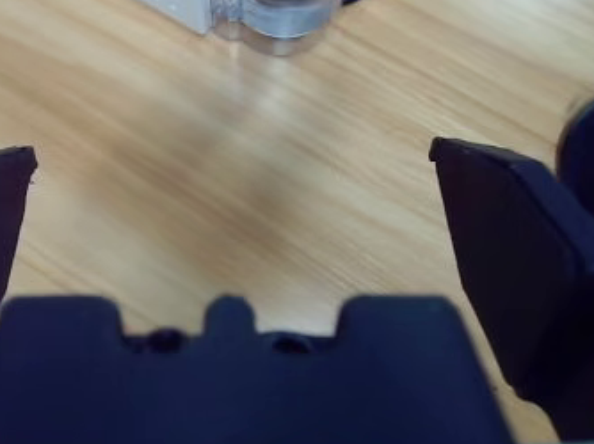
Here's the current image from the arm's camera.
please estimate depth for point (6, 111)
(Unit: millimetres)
313 millimetres
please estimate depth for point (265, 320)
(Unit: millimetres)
315 millimetres
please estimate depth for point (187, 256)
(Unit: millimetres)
314 millimetres
